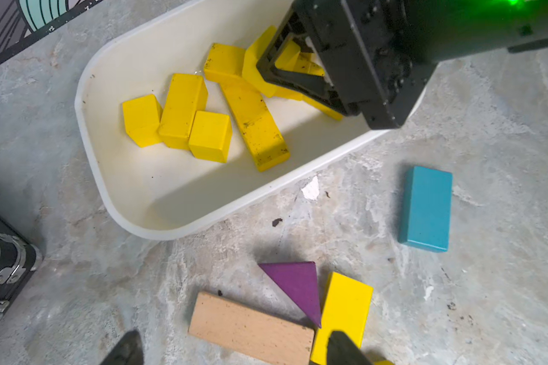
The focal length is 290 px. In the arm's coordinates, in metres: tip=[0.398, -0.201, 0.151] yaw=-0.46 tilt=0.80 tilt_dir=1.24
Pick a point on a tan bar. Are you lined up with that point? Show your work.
Tan bar: at (250, 331)
Where the gripper would land if it went straight down: (255, 306)
Offset right in the image ≈ -0.004 m
Offset up in the image ≈ -0.015 m
Image right, in the arm's axes = (cos(yaw), sin(yaw)) = (cos(-0.46), sin(-0.46)) = (0.896, -0.444)
Image up, in the arm's axes = (-sin(yaw), cos(yaw)) = (0.444, 0.896)
Move = offset right × image right + offset up × image up = -0.004 × (0.896, -0.444) + (-0.015) × (0.444, 0.896) = (-0.010, -0.012) m
Goal = tip + move = (0.398, -0.201) + (-0.010, -0.012) = (0.388, -0.213) m
Length of the move = √((-0.010)² + (-0.012)²) = 0.016 m
Lined up (within 0.02 m)? 0.016 < 0.02, so yes
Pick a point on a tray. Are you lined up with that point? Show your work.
Tray: at (175, 192)
Where the gripper would land if it went straight down: (255, 306)
Offset right in the image ≈ -0.069 m
Offset up in the image ≈ 0.088 m
Image right, in the arm's axes = (cos(yaw), sin(yaw)) = (cos(-0.46), sin(-0.46)) = (0.896, -0.444)
Image up, in the arm's axes = (-sin(yaw), cos(yaw)) = (0.444, 0.896)
Move = offset right × image right + offset up × image up = -0.069 × (0.896, -0.444) + 0.088 × (0.444, 0.896) = (-0.023, 0.109) m
Goal = tip + move = (0.398, -0.201) + (-0.023, 0.109) = (0.375, -0.092) m
Length of the move = √((-0.023)² + 0.109²) = 0.111 m
Lined up (within 0.02 m)? 0.111 ≥ 0.02, so no
